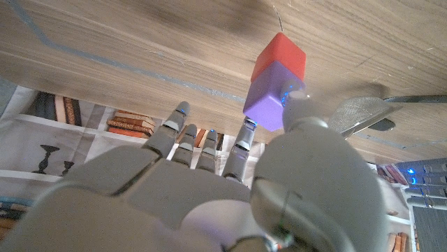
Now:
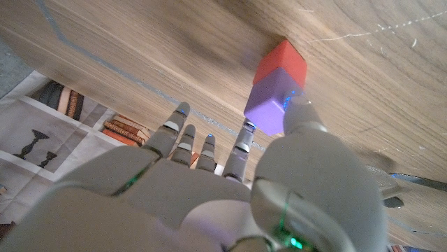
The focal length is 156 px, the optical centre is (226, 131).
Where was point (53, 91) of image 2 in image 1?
[46, 103]
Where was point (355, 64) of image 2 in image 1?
out of view
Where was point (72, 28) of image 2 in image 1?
[56, 27]
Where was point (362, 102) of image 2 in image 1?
[357, 37]
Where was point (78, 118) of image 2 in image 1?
[80, 124]
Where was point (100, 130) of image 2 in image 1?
[106, 130]
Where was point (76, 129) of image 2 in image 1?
[82, 134]
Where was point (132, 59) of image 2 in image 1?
[127, 47]
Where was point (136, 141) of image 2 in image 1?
[143, 131]
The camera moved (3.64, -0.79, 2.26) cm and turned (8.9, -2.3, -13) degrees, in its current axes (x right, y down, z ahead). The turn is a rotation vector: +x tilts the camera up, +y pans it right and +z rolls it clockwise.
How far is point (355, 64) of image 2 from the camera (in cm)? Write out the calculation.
Match in image 1: out of view, so can't triangulate
Depth ≈ 16.7 cm
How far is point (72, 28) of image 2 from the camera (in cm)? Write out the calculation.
Match in image 1: (56, 27)
Lens distortion: small, but non-square pixels can throw off triangulation
Depth ≈ 27.3 cm
